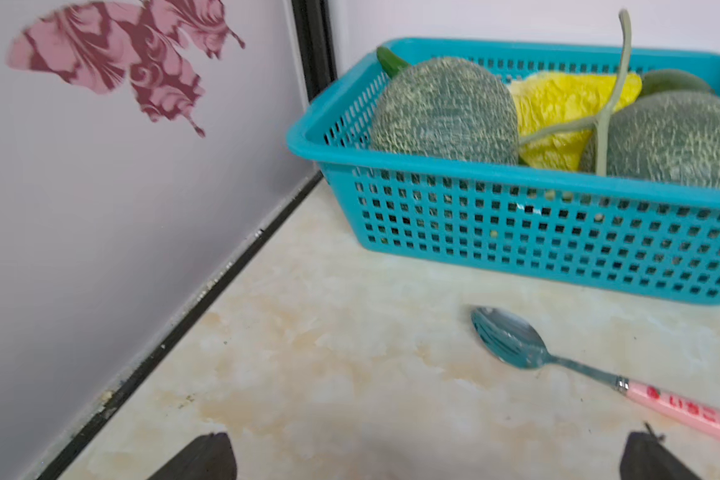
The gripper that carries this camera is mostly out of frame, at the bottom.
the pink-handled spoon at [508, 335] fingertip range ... 16.7 centimeters
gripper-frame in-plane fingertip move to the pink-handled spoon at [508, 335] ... right by 5.7 centimeters and down by 8.1 centimeters
